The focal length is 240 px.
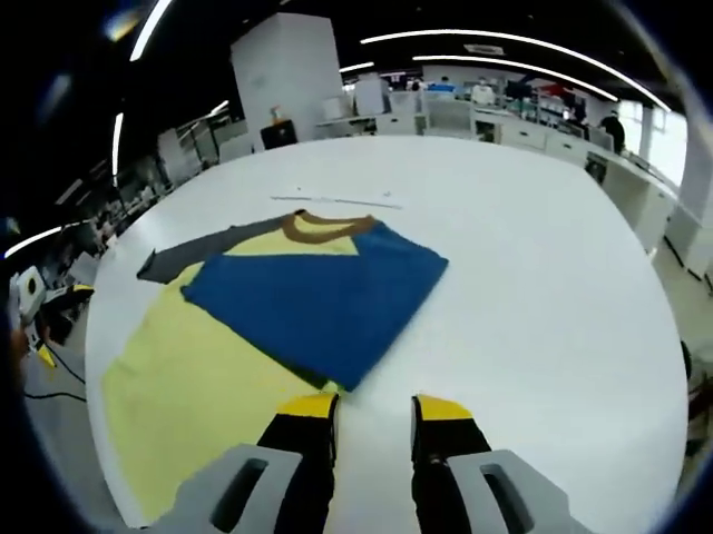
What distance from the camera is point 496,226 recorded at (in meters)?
0.26

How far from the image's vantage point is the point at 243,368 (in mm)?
169

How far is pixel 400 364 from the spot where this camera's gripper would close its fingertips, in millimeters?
34

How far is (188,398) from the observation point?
0.15 m

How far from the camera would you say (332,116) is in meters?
2.10

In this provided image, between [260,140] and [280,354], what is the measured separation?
325.0cm

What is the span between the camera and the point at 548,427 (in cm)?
10.2

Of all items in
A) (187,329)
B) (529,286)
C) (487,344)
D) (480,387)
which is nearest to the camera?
(480,387)

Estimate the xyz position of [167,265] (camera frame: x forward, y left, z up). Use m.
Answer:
(0.331, 0.388, 0.041)

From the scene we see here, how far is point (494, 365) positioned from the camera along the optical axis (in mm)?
145

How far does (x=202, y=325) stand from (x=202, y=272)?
10.6 centimetres

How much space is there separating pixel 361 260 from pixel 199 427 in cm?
22.0

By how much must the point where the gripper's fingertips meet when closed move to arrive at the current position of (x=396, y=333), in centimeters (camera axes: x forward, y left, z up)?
(4.0, -0.8, 2.1)

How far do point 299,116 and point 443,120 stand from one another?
175.9 cm

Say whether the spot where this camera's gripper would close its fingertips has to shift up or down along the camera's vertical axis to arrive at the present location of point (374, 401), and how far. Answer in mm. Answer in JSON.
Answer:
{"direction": "down", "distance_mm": 21}

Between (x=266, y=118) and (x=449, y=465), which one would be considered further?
(x=266, y=118)

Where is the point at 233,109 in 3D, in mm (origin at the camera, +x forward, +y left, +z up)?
(2321, 2009, 2621)

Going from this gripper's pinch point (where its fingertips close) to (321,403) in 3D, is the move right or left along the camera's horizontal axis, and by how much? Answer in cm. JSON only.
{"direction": "left", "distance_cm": 3.1}

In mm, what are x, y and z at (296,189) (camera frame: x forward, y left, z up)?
(441, 148, 198)

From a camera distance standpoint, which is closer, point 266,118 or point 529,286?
point 529,286

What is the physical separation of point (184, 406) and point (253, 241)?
236mm

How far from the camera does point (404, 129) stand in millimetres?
1842

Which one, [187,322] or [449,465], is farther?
[187,322]

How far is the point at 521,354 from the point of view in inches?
5.71

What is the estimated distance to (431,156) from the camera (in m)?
0.48

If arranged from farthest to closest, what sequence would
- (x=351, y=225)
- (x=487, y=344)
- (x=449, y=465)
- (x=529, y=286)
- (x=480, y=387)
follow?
(x=351, y=225) > (x=529, y=286) > (x=487, y=344) > (x=480, y=387) > (x=449, y=465)

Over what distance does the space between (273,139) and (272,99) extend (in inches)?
23.66
